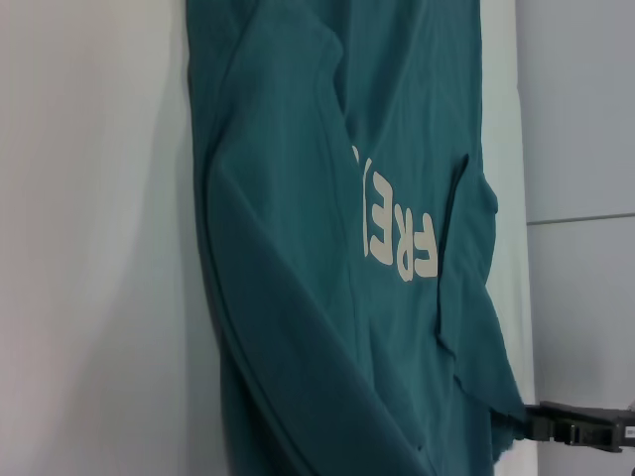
the shirt near <327, 279> depth (cm): 27.7
